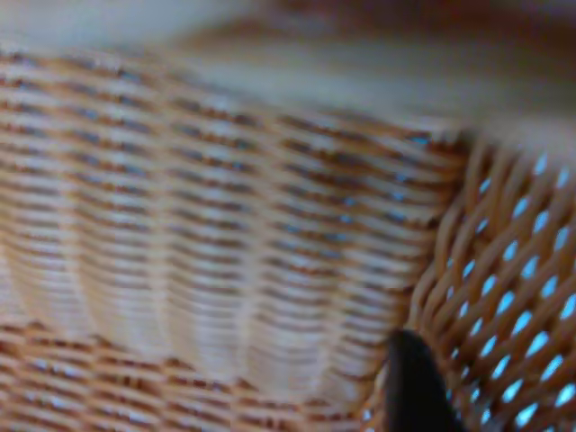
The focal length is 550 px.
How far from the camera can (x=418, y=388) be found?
99 millimetres

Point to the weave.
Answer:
(226, 261)

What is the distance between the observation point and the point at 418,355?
0.110m

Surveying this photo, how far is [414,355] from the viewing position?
0.364 ft
